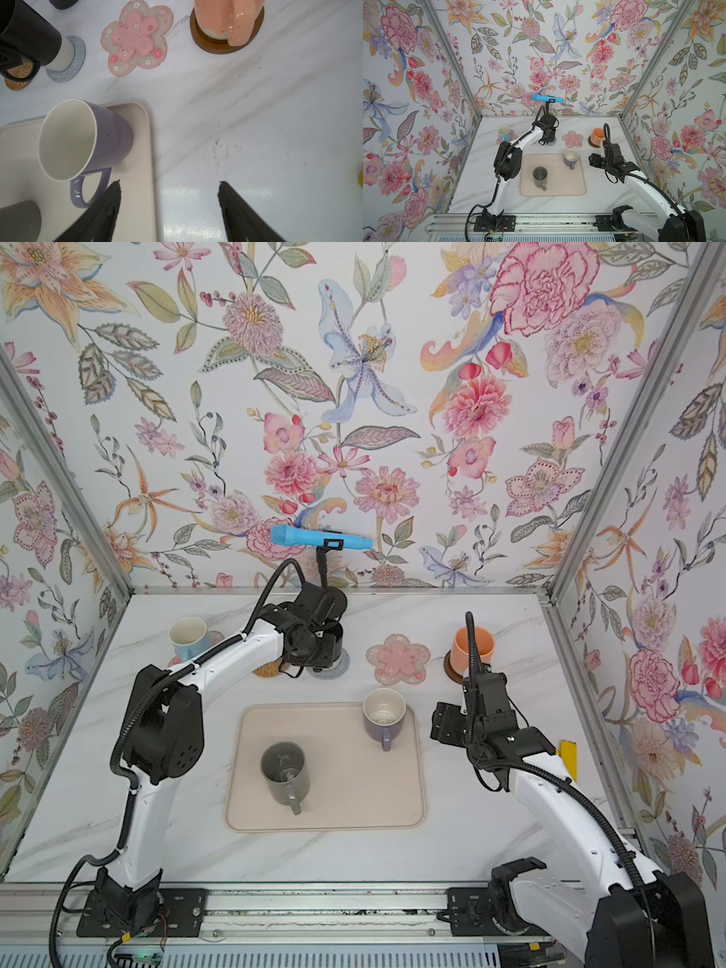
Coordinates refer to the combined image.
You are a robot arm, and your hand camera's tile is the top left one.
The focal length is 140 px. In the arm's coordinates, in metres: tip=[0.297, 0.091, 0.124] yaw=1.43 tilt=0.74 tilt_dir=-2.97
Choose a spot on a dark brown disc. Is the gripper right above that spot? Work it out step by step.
Dark brown disc: at (222, 46)
Where the gripper would land: (188, 167)
Error right in the picture ~ 0.059 m
Error up in the picture ~ 0.165 m
Picture right, in the arm's axes = (cos(yaw), sin(yaw)) = (cos(1.43), sin(1.43)) = (0.140, 0.990)
Picture up, in the arm's axes = (-sin(yaw), cos(yaw)) = (-0.990, 0.140)
Move = error right * picture right + error up * picture up = 0.059 * (0.140, 0.990) + 0.165 * (-0.990, 0.140) = (-0.155, 0.082) m
Goal = tip + move = (0.297, 0.091) + (-0.155, 0.082) = (0.142, 0.173) m
Length of the move = sqrt((-0.155)**2 + 0.082**2) = 0.175 m
Lined up (within 0.02 m)? 0.175 >= 0.02, so no
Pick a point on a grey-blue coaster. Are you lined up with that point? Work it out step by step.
Grey-blue coaster: at (79, 57)
Where the gripper would land: (188, 167)
Error right in the picture ~ -0.220 m
Error up in the picture ~ 0.201 m
Picture right, in the arm's axes = (cos(yaw), sin(yaw)) = (cos(1.43), sin(1.43)) = (0.140, 0.990)
Picture up, in the arm's axes = (-sin(yaw), cos(yaw)) = (-0.990, 0.140)
Move = error right * picture right + error up * picture up = -0.220 * (0.140, 0.990) + 0.201 * (-0.990, 0.140) = (-0.230, -0.190) m
Goal = tip + move = (0.297, 0.091) + (-0.230, -0.190) = (0.067, -0.099) m
Length of the move = sqrt((-0.230)**2 + (-0.190)**2) = 0.298 m
Lined up (within 0.02 m)? 0.298 >= 0.02, so no
